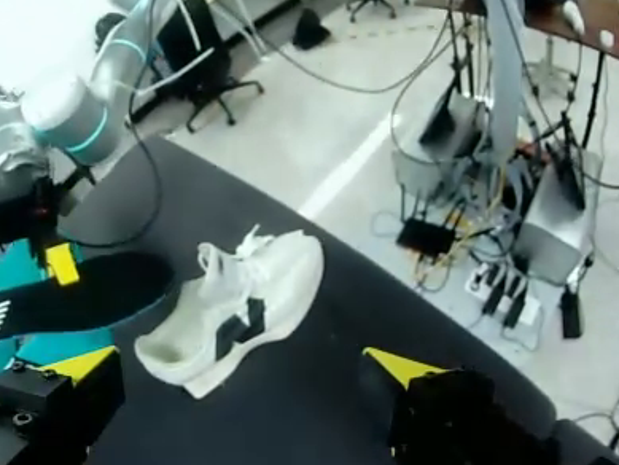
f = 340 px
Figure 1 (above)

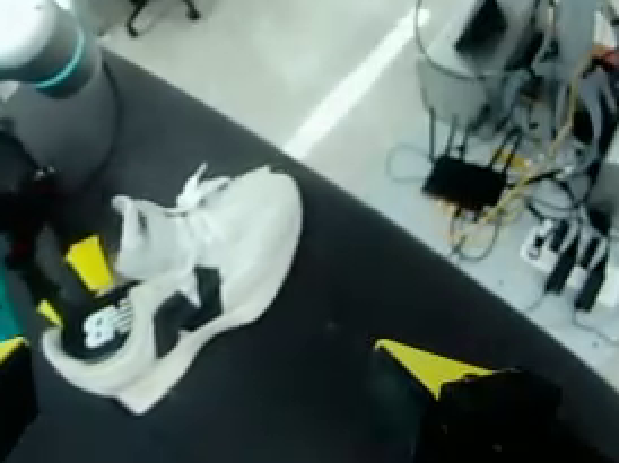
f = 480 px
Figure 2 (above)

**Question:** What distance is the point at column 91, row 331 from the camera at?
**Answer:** about 15.6 in

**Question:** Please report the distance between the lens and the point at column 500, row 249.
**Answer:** about 42.1 in

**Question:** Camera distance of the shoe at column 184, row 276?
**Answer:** about 16.8 in

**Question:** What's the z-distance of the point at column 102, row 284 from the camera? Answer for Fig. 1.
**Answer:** about 11.3 in

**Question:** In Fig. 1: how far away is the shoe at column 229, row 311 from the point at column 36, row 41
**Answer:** about 122.7 in

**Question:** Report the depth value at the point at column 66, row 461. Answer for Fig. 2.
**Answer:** about 16.9 in

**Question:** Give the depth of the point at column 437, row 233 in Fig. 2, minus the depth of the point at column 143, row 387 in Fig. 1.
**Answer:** 27.9 in

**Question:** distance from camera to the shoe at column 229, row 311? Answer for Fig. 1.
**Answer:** about 15.4 in

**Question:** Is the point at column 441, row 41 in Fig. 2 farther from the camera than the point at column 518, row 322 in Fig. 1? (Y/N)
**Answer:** Y

